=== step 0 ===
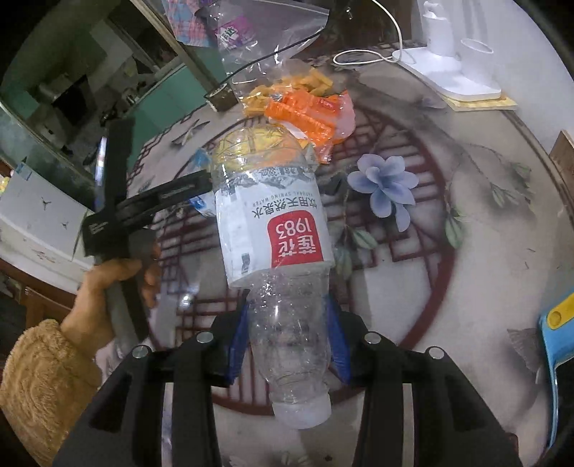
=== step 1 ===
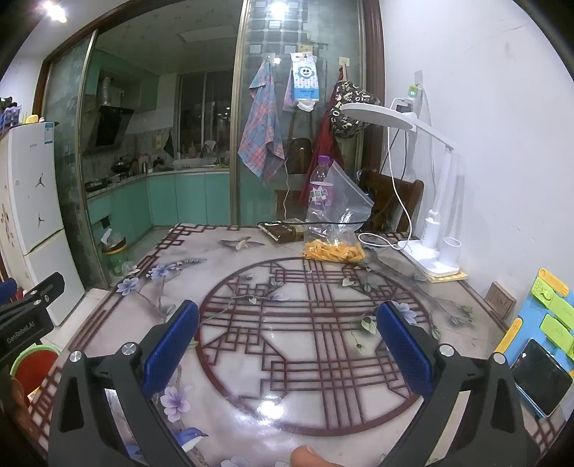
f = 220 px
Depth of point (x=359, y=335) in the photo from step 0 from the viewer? Depth: 78 mm.
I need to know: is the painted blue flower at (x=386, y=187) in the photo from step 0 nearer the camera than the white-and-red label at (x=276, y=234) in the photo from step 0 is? no
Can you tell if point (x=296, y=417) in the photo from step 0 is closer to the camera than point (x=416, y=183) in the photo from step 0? yes
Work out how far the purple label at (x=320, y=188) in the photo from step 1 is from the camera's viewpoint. 545 mm, roughly.
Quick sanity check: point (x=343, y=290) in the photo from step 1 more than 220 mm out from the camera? yes
